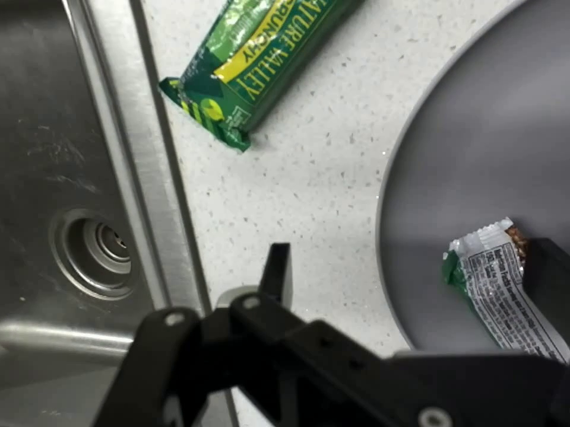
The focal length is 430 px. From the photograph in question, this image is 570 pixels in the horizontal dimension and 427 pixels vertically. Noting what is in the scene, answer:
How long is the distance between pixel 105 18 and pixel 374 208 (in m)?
0.18

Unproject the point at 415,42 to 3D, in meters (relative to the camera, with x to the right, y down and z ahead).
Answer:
(0.060, -0.079, 0.194)

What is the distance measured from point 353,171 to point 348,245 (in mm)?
46

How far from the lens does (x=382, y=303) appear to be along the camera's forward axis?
10.15 inches

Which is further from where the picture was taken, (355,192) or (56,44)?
(56,44)

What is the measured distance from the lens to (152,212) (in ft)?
0.94

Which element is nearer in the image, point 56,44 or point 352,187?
point 352,187

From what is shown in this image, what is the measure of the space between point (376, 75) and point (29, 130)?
15.54 inches

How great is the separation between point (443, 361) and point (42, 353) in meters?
0.58

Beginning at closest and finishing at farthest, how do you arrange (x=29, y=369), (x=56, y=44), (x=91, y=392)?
(x=56, y=44)
(x=91, y=392)
(x=29, y=369)

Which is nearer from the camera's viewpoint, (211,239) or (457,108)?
(457,108)

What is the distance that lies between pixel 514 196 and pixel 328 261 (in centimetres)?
10.9

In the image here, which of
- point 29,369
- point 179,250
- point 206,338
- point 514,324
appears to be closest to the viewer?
point 206,338

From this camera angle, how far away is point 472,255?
21.5 cm

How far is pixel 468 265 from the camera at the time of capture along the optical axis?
0.705 ft

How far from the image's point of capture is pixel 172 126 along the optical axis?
25.6 centimetres

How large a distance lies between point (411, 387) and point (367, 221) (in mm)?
168

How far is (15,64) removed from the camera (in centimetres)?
43.5

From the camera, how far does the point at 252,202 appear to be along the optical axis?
25.9 cm

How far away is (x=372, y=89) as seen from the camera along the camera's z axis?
0.21 m

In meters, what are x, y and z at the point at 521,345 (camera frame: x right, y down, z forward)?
(0.120, 0.067, 0.210)

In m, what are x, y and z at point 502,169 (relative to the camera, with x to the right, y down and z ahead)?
(0.105, -0.021, 0.200)

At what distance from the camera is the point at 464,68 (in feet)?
0.59
